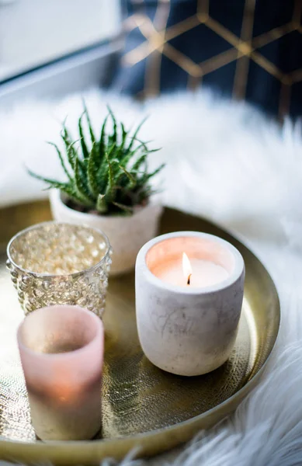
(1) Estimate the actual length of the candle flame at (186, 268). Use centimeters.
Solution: 2.2 cm.
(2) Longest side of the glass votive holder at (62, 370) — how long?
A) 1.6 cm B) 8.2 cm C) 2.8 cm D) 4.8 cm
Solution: B
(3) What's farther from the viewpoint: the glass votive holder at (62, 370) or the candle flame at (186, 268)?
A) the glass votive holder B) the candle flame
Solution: B
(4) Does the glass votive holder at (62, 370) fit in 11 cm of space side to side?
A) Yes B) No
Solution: A
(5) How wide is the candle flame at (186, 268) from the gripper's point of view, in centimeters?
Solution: 0.6 cm.
